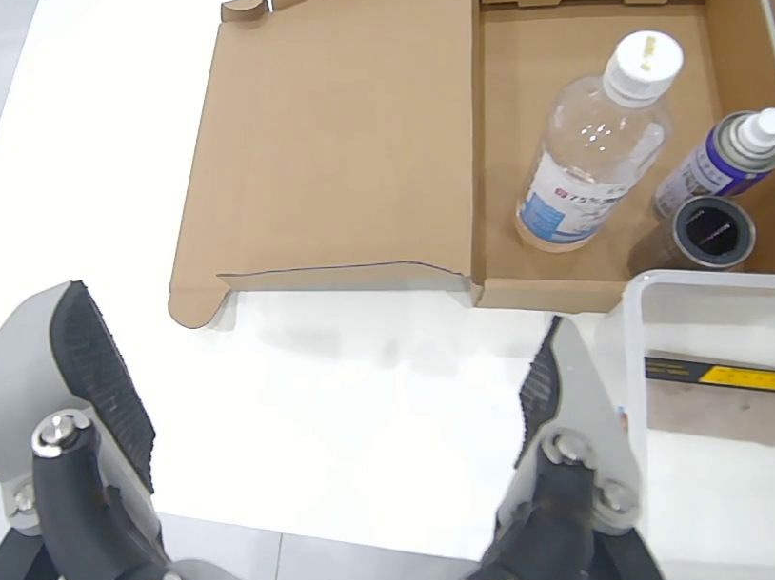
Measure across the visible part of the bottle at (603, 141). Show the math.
Actual size ≈ 6.0 cm
Edges: (549, 120), (651, 161)
Size in the image = sqrt((651 - 549)^2 + (161 - 120)^2) = 110 px
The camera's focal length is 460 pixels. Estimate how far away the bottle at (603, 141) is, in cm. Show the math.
Distance = focal length * actual size / size in the image = 460 * 6.0 / 110 = 25.1 cm
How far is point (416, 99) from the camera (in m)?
0.367
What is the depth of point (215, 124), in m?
0.459
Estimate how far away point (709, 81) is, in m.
0.376
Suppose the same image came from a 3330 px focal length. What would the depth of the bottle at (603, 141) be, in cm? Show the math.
Distance = focal length * actual size / size in the image = 3330 * 6.0 / 110 = 181.6 cm
